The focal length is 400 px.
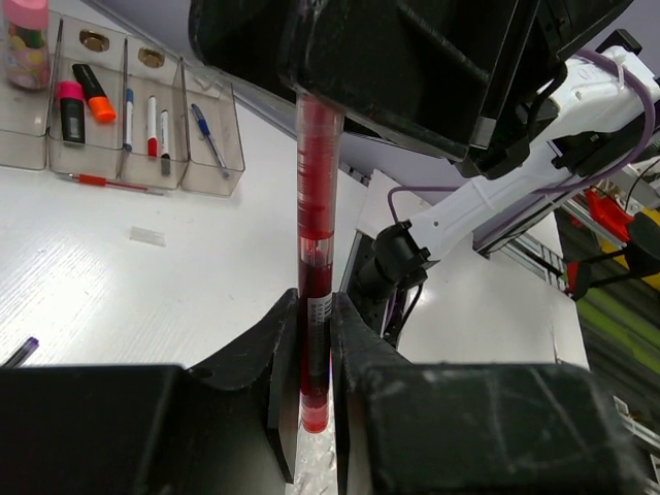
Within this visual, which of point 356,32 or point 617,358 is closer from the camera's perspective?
point 356,32

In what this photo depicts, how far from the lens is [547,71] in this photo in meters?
0.209

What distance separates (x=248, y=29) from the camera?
0.246ft

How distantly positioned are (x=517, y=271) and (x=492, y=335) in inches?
9.45

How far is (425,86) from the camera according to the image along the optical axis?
3.82 inches

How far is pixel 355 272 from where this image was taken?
2.150 ft

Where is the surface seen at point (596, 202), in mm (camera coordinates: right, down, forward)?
(888, -171, 1347)

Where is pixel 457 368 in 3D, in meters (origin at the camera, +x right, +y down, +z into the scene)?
(0.011, 0.010, 0.034)

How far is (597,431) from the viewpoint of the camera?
3.1cm

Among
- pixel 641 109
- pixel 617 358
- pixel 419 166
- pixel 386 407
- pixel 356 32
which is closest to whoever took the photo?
pixel 386 407

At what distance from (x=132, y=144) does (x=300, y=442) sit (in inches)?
18.18

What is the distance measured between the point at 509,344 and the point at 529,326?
9.8cm

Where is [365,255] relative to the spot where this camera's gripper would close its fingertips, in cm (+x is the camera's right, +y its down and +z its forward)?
(6.2, -1.3, 54.4)

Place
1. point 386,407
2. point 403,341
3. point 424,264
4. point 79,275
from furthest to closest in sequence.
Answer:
point 403,341, point 424,264, point 79,275, point 386,407

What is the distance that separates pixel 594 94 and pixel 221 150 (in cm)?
51.3

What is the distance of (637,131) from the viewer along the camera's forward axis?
1.266ft

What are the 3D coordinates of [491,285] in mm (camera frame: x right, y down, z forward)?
(335, 67, 852)

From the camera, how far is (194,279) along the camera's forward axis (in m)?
0.514

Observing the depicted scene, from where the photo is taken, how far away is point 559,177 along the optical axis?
44.7 cm

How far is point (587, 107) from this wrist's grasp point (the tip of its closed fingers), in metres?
0.303

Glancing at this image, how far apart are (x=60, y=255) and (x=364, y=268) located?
1.296ft

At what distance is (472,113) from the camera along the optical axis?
0.373 ft

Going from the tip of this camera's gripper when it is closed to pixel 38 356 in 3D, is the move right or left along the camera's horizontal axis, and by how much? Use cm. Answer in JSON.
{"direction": "left", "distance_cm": 28.1}

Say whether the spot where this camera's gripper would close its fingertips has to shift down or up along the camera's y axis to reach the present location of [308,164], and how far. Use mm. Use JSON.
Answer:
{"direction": "up", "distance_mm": 37}

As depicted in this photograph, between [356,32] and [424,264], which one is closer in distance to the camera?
[356,32]

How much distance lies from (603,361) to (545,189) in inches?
109.50

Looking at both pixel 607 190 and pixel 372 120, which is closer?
pixel 372 120
